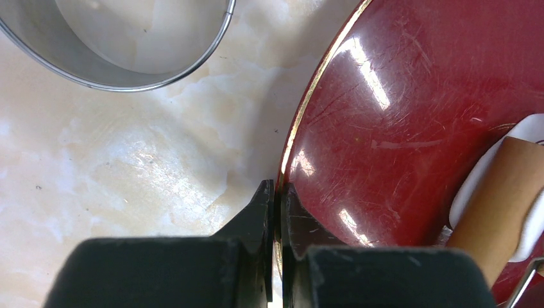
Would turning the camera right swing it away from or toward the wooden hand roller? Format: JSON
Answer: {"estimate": "toward"}
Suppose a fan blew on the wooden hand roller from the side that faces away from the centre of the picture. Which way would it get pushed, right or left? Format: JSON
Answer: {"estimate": "left"}
